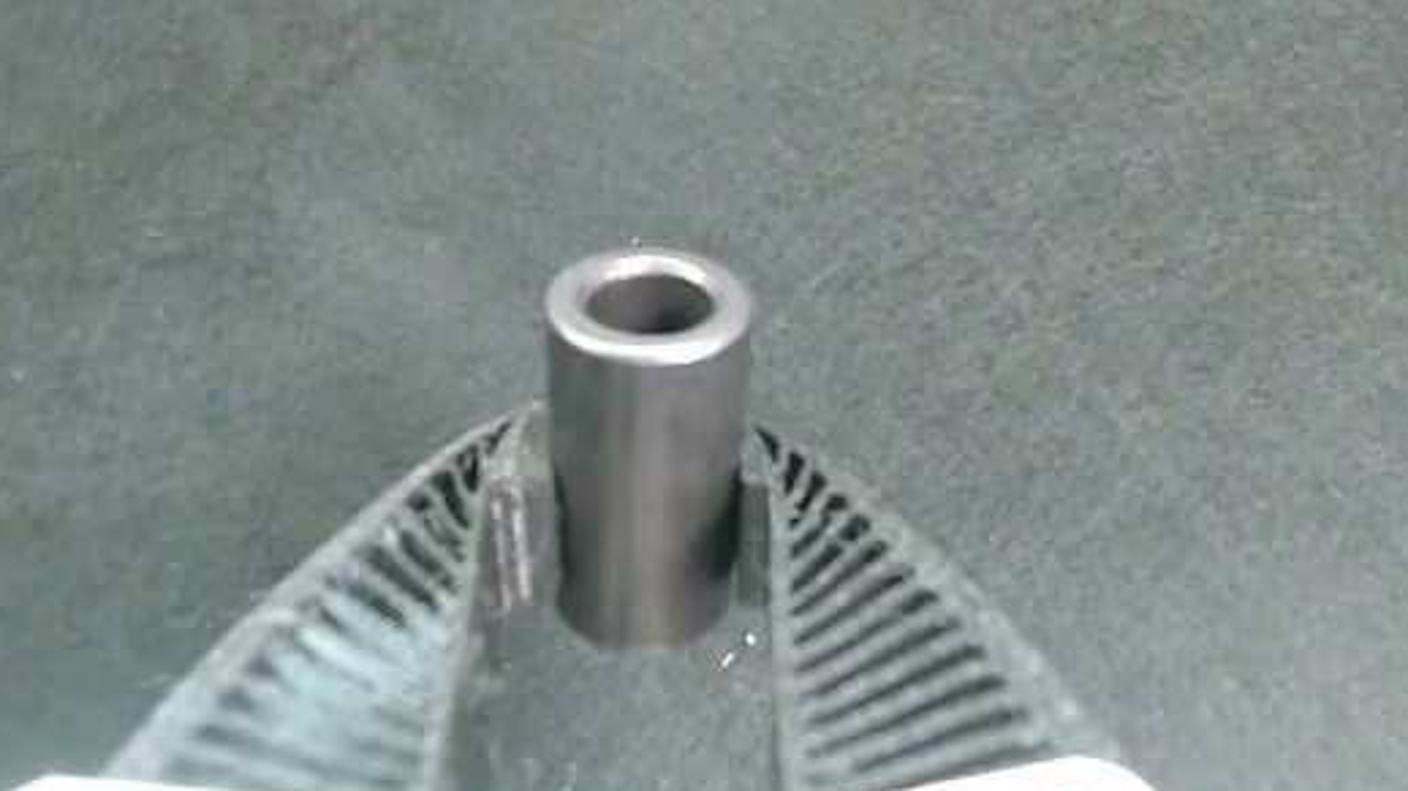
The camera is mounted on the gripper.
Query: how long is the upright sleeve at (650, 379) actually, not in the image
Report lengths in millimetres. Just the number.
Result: 40
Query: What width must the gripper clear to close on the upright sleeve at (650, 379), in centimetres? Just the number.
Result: 1.8
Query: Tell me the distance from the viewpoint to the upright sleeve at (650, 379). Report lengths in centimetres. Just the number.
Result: 10.8
